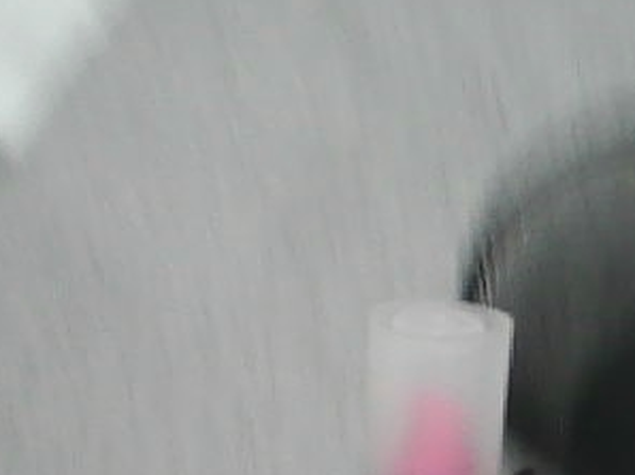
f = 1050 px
distance from camera to the point at (x=152, y=60) in cm? Roughly is fine. Return JSON.
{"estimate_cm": 53}
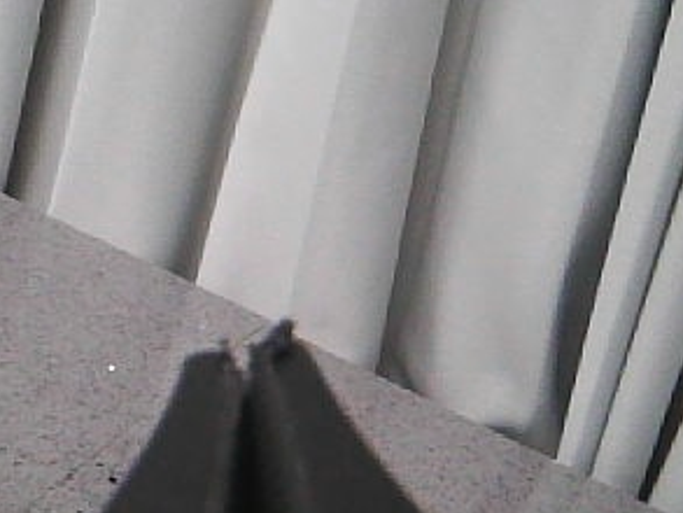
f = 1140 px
distance from camera to the point at (x=155, y=38) in cm? Roughly is fine. Return JSON.
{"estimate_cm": 70}
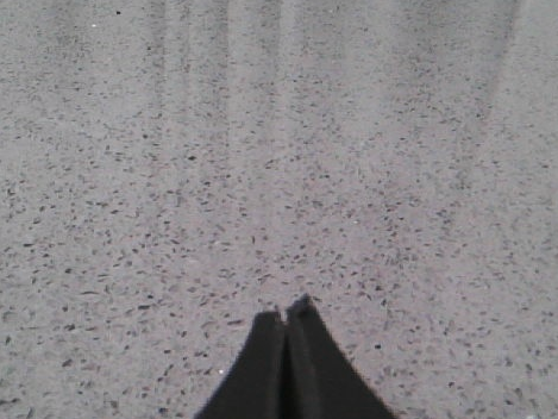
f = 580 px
distance from camera to the point at (x=274, y=185) in cm? Roughly is fine. Return JSON.
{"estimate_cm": 23}
